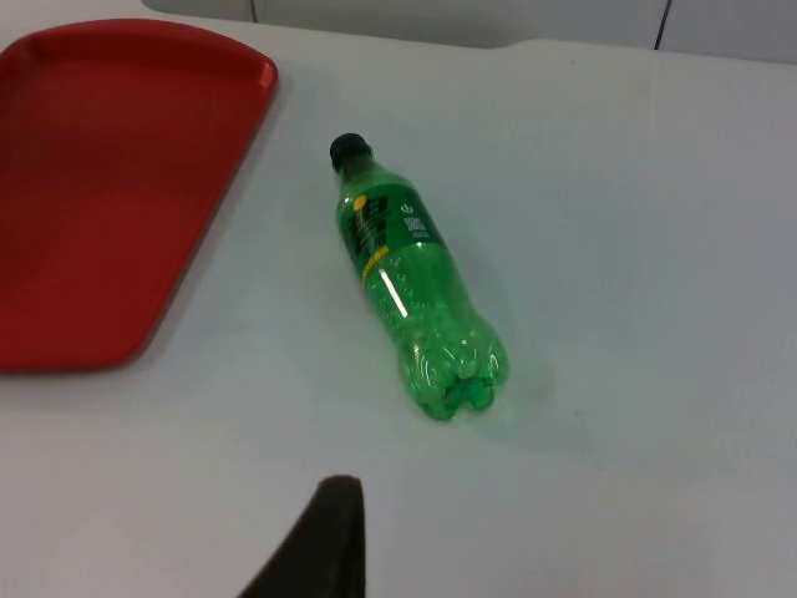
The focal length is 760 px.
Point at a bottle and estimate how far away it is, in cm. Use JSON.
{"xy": [452, 354], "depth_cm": 43.8}
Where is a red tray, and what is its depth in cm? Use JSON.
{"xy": [131, 117], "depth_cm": 65.0}
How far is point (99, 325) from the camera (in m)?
0.501
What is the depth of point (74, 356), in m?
0.481
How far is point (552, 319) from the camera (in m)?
0.506
